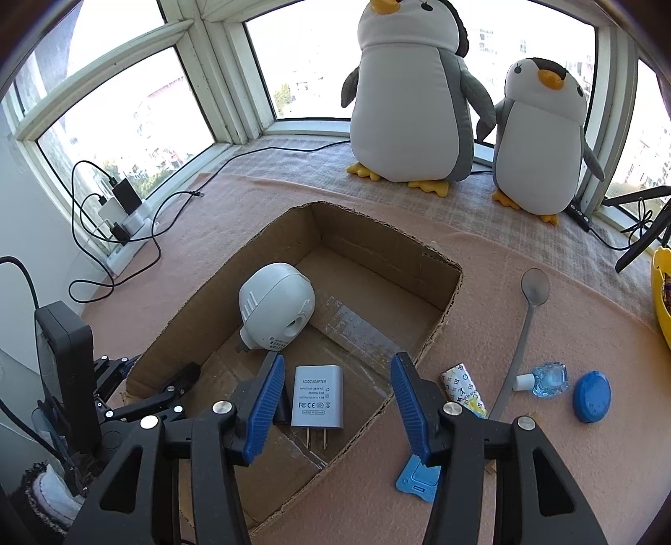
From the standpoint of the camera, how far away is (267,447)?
175 millimetres

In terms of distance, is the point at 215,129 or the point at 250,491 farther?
the point at 215,129

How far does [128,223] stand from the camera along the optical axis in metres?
0.345

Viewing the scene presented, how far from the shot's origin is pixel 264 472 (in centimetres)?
16.3

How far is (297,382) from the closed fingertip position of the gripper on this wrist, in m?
0.067

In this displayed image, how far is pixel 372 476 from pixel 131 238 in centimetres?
50.9

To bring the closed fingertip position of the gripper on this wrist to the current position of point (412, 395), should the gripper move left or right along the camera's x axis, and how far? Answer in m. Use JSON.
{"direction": "right", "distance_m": 0.026}

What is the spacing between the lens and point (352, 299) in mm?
237

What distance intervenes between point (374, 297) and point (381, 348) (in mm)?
49

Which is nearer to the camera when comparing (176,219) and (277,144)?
(176,219)

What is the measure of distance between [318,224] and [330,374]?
151 millimetres

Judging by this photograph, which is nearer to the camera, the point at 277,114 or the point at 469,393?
the point at 469,393

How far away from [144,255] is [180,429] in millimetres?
430

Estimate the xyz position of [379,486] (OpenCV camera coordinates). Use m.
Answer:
(0.032, 0.144, 0.151)

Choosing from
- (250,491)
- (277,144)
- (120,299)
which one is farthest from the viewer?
(277,144)

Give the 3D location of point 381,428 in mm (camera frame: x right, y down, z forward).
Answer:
(34, 104, 176)

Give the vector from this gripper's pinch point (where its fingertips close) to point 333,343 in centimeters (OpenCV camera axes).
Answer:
(-0.4, 0.8, 8.9)

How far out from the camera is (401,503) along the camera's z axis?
0.457 feet

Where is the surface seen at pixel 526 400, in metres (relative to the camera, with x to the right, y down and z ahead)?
(0.158, 0.091, 0.159)

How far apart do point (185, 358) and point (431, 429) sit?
225 millimetres

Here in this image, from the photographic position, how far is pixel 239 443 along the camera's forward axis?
0.063 metres

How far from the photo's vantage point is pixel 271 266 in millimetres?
202

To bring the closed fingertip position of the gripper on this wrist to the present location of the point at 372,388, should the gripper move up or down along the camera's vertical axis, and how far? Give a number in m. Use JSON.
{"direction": "down", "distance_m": 0.039}

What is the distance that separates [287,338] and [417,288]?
0.117m

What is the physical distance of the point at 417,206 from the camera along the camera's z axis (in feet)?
0.988

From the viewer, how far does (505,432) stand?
0.204 ft

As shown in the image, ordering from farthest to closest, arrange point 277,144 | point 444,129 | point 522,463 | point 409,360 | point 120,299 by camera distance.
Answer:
point 277,144 → point 120,299 → point 444,129 → point 409,360 → point 522,463
